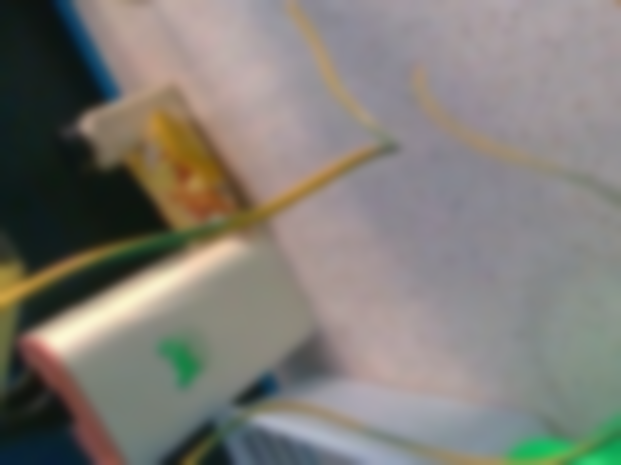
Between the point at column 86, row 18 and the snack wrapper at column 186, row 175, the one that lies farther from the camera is the point at column 86, row 18.
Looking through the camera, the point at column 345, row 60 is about 42.7 cm away.
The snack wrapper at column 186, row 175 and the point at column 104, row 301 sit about 12.2 cm from each other.
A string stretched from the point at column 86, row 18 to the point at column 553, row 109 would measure 51.0 cm.
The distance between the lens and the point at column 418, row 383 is 55.2 cm.
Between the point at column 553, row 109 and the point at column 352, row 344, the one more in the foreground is the point at column 553, row 109.
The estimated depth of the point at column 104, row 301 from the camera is 57.6 cm.
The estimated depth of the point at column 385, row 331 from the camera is 54.9 cm.
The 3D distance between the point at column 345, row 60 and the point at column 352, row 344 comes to 27.3 cm.
